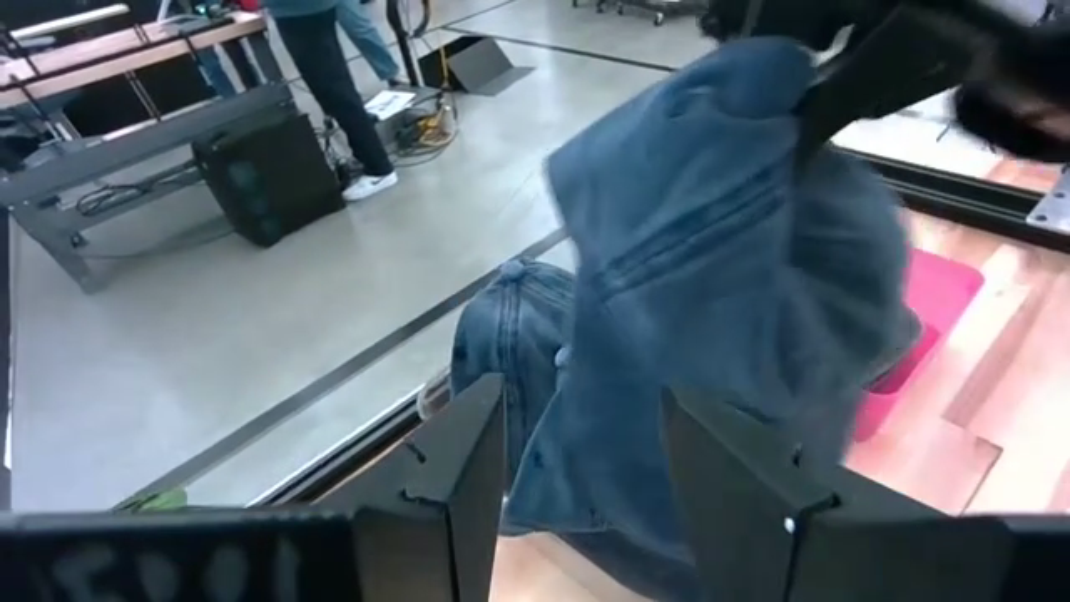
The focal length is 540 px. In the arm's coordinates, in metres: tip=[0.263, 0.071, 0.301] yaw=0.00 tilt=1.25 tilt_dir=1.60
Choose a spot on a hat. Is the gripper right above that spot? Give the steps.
Hat: pixel (719, 286)
Going straight down, the gripper lands: below the picture
Gap right in the picture ~ 0.043 m
Gap up in the picture ~ 0.059 m
Picture right, in the arm's axes = (cos(yaw), sin(yaw)) = (cos(0.00), sin(0.00)) = (1.000, 0.000)
Picture up, in the arm's axes = (-sin(yaw), cos(yaw)) = (0.000, 1.000)
Move = gap right * picture right + gap up * picture up = 0.043 * (1.000, 0.000) + 0.059 * (0.000, 1.000) = (0.043, 0.059) m
Goal = tip + move = (0.263, 0.071) + (0.043, 0.059) = (0.306, 0.130) m
Length of the move = sqrt(0.043**2 + 0.059**2) = 0.073 m
Lined up (within 0.02 m)? 0.073 >= 0.02, so no
